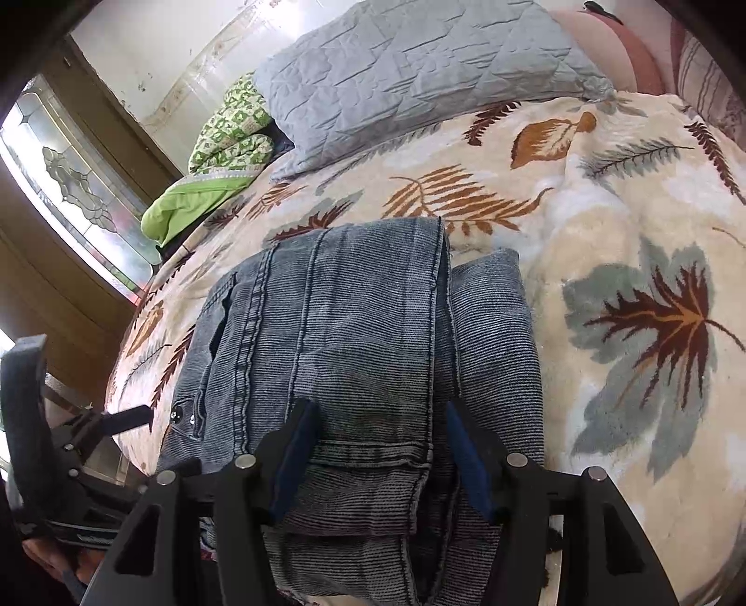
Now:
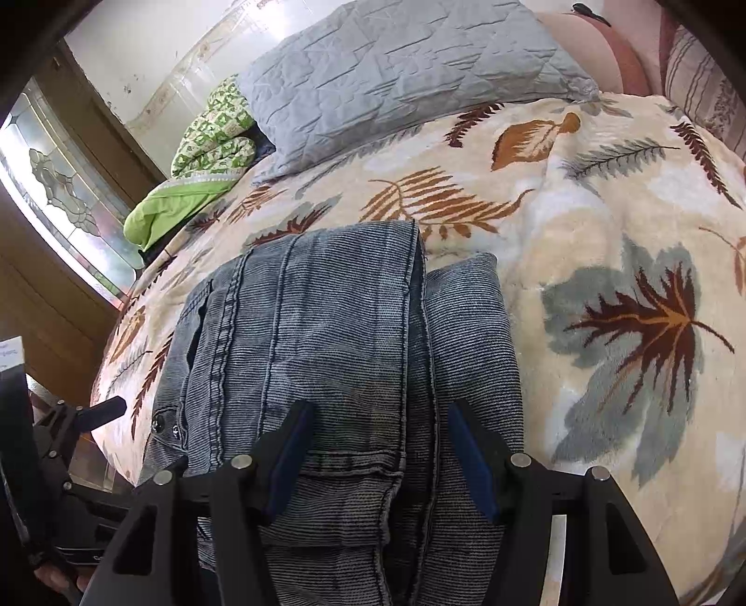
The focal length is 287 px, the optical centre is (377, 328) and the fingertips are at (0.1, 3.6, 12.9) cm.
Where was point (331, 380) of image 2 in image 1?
[359, 371]
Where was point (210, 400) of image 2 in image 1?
[234, 389]
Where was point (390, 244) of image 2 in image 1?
[417, 240]
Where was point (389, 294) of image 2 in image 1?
[416, 288]
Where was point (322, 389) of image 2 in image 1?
[350, 381]
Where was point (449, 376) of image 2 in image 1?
[473, 368]
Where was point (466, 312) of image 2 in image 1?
[490, 304]
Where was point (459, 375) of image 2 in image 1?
[482, 367]
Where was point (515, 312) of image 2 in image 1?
[538, 306]
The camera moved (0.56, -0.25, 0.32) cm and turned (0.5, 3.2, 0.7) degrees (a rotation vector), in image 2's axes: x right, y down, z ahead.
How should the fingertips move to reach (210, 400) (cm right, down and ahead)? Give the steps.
Match in image 1: (234, 389)
Lens distortion: too large to triangulate
Estimated depth ≈ 13.1 cm
Right of the camera ≈ -9.0 cm
Down from the camera ≈ 3.9 cm
Offset = (right, down, depth) - fingertips = (-9.0, 3.9, 13.1) - (0.1, 3.6, 12.9) = (-9.1, 0.3, 0.2) cm
Is that point where the fingertips would close? no
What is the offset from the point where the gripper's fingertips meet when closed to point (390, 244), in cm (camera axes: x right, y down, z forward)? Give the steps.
Match in image 1: (417, 240)
Lens distortion: small
Without the rotation = (417, 240) rotated by (-0.5, -3.2, -0.7) degrees = (400, 243)
Shift in x = 400 - 390 = 10 px
Pixels from centre = 400 - 377 = 23 px
Depth = (focal length · move right - pixels from centre · move ahead) / shift = (287 · 0.56 - 23 · 0.32) / 10 = (160.72 - 7.36) / 10 = 153.36 / 10 = 15.3 cm
Right of the camera = (x - centre x) · depth / focal length = (390 - 377) · 15.3 / 287 = 0.7 cm
Down from the camera = (y - centre y) · depth / focal length = (244 - 328) · 15.3 / 287 = -4.5 cm
Offset = (right, down, depth) - fingertips = (0.7, -4.5, 15.3) - (0.1, 3.6, 12.9) = (0.6, -8.1, 2.4) cm
Is that point where the fingertips would close? no
